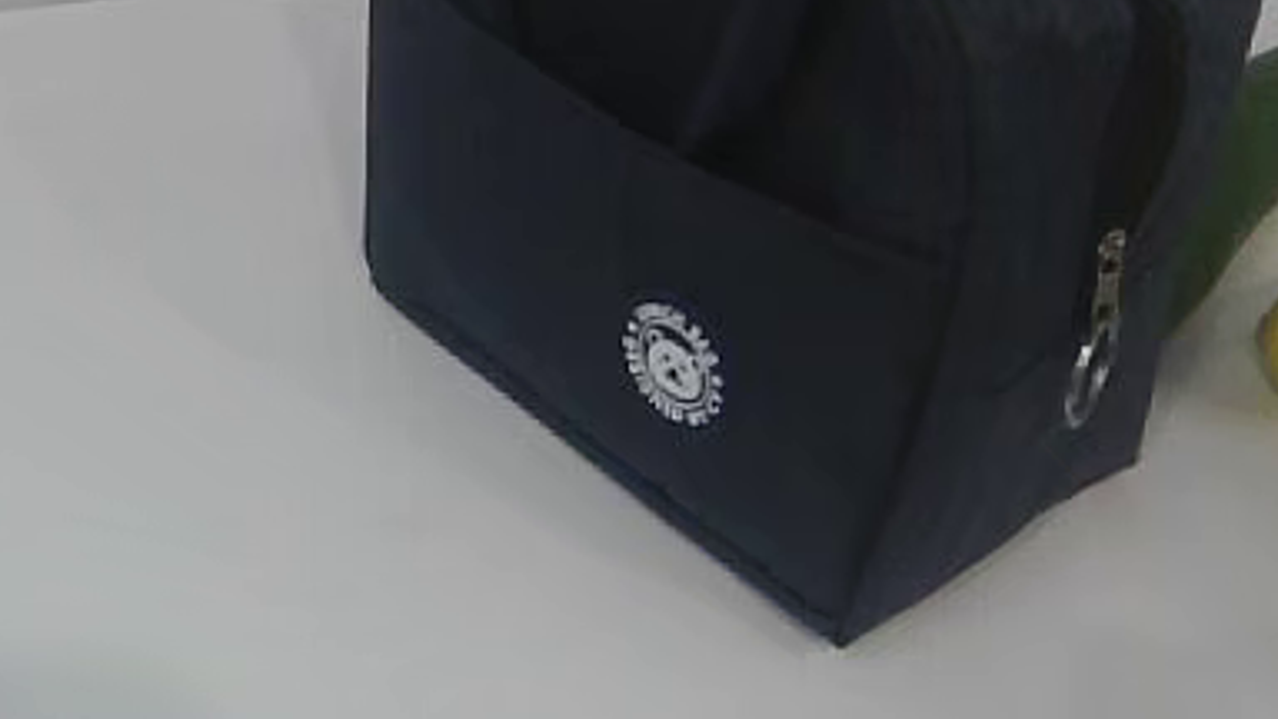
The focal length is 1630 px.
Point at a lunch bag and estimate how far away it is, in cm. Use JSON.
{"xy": [793, 231], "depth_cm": 36.5}
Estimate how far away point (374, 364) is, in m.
0.524
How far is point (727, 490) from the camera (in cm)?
43.3
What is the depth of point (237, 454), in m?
0.501
